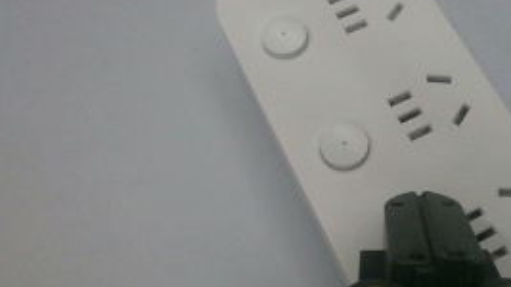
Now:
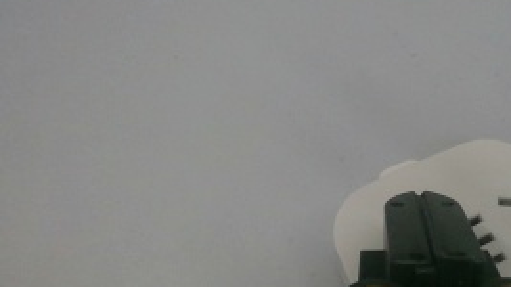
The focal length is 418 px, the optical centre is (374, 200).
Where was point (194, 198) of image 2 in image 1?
[104, 17]
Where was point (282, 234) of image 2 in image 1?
[188, 45]
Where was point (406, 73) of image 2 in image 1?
out of view
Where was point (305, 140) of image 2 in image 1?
out of view
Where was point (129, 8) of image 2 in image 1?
out of view
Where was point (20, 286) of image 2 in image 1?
out of view
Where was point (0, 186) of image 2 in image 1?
out of view
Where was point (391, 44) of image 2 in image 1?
out of view
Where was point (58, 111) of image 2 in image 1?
out of view
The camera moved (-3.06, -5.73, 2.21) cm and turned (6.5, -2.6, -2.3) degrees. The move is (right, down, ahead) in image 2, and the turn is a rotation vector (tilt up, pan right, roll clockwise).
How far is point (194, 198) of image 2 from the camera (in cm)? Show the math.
Same point in image 1: (104, 17)
Lens distortion: small
Corrected for the turn = (104, 17) rotated by (-6.5, 2.6, 2.3) degrees = (147, 66)
Parallax in y = 66 - 198 = -132 px
Pixels from centre = 66 - 200 = -134 px
Depth = (focal length × move down - pixels from centre × move ahead) / parallax = (418 × (-5.73) - (-134) × 2.21) / (-132) = (-2395.14 - (-296.14)) / (-132) = -2099 / (-132) = 15.9 cm
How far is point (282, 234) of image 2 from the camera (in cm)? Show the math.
Same point in image 1: (188, 45)
Lens distortion: small
Corrected for the turn = (188, 45) rotated by (-6.5, 2.6, 2.3) degrees = (221, 93)
Parallax in y = 93 - 234 = -141 px
Pixels from centre = 93 - 200 = -107 px
Depth = (focal length × move down - pixels from centre × move ahead) / parallax = (418 × (-5.73) - (-107) × 2.21) / (-141) = (-2395.14 - (-236.47)) / (-141) = -2158.67 / (-141) = 15.3 cm
